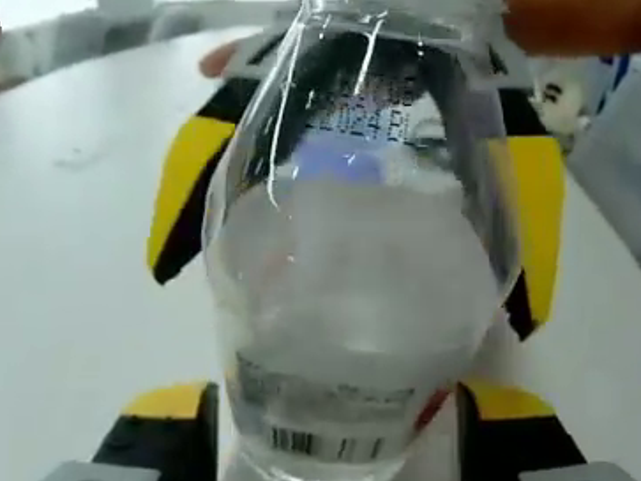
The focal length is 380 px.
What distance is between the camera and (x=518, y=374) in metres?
0.18

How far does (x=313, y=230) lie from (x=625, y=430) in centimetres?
21.6

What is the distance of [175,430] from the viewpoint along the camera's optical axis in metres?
0.08

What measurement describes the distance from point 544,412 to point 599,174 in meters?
0.46

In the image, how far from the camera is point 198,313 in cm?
19.5

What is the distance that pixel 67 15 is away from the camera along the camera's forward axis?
2340 mm

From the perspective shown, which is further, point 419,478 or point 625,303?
point 625,303

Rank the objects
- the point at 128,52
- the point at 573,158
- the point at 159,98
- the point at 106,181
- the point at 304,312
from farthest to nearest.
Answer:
the point at 128,52 → the point at 159,98 → the point at 573,158 → the point at 106,181 → the point at 304,312

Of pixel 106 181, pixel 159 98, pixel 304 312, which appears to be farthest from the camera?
pixel 159 98

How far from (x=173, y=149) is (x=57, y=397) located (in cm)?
13.7

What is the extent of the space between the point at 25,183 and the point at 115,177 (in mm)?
110

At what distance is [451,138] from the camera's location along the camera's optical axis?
0.200 feet

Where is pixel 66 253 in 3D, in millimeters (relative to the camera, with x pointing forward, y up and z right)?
(218, -11, -178)

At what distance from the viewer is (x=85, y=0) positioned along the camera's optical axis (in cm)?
226.9

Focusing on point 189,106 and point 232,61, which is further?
point 189,106

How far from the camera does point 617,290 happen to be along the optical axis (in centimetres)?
23.7

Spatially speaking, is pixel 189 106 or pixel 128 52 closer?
pixel 189 106

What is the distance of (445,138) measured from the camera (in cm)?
6.1

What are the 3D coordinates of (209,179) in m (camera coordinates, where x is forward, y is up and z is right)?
(0.098, 0.016, -0.030)

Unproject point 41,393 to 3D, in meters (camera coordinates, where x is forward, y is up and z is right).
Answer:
(0.134, -0.076, -0.137)

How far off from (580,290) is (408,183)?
25.9cm

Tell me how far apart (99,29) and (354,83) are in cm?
275.9

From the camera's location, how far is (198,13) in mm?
2311
